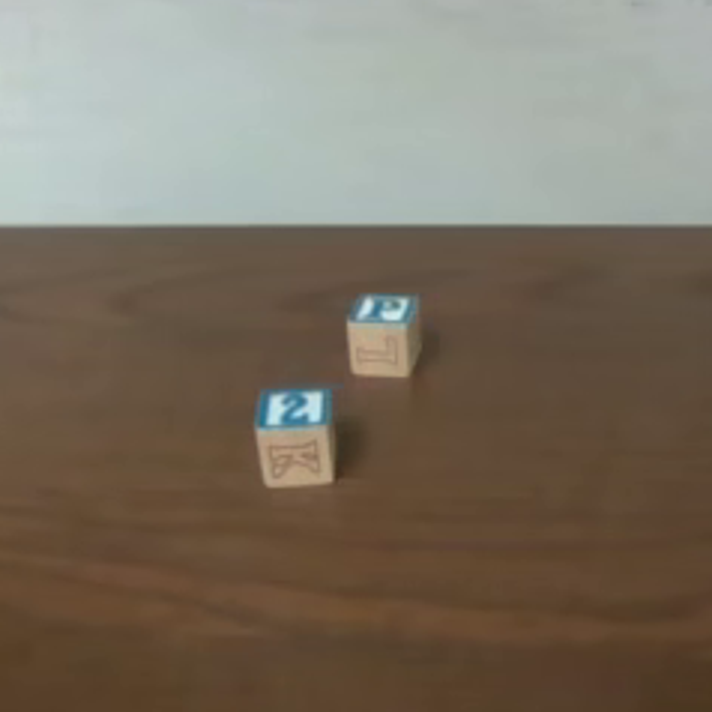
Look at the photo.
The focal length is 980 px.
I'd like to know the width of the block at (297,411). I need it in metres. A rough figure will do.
~0.03 metres
